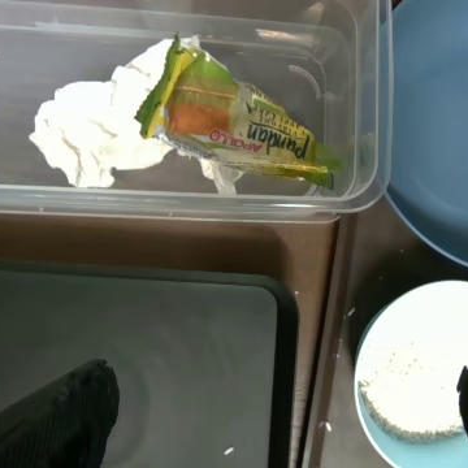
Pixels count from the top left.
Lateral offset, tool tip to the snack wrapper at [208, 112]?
left by 4.4 centimeters
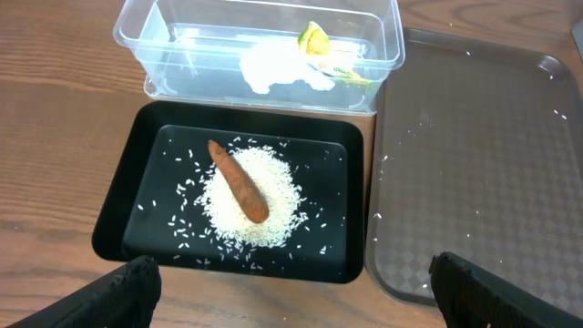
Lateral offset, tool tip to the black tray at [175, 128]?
left by 15.5 centimeters
